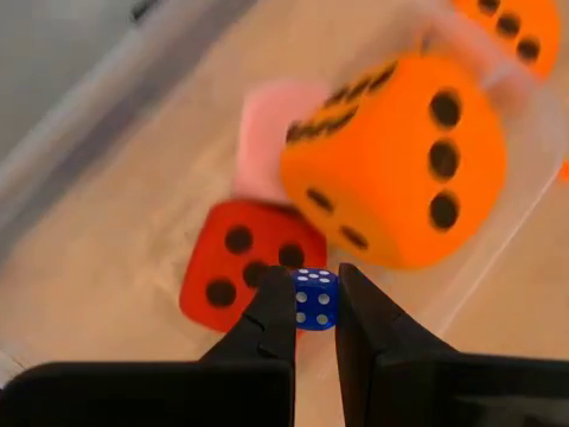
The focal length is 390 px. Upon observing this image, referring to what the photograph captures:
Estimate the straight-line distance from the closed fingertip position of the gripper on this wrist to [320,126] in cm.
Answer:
11.1

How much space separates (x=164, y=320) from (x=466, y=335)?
25.0 centimetres

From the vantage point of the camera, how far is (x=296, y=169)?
0.609 ft

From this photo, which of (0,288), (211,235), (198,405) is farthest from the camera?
(0,288)

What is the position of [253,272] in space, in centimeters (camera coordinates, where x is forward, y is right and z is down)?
(22.6, -1.9, 3.5)

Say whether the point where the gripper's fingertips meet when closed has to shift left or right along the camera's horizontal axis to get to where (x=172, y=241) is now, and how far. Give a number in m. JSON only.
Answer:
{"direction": "left", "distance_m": 0.093}

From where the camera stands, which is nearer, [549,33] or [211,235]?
[211,235]

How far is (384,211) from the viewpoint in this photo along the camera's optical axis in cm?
16.5

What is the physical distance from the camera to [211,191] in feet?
1.015

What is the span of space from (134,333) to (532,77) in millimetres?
344

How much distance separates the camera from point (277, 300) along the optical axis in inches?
3.24

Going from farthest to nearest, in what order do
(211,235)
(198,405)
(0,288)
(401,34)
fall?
(401,34) > (0,288) > (211,235) > (198,405)

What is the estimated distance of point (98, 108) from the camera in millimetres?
303

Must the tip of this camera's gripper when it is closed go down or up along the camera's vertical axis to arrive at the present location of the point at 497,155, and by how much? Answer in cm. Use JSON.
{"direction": "up", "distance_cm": 4.7}

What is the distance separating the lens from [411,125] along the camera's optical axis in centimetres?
16.5

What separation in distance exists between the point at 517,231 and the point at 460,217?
0.218 metres

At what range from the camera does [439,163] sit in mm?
168

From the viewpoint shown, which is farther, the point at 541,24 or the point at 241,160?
the point at 541,24

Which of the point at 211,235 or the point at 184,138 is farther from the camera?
the point at 184,138

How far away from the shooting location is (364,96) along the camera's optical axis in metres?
0.182

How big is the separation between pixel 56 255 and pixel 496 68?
1.028 feet

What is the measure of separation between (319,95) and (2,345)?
0.291 meters

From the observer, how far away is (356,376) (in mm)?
63

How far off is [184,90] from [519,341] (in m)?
0.355

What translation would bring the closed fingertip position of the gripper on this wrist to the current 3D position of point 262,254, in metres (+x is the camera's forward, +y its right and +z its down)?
(0.120, -0.017, 0.004)

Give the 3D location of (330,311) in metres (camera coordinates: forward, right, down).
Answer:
(0.079, 0.009, 0.020)

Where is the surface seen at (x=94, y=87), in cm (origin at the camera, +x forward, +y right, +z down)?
(30.5, -15.6, -10.3)
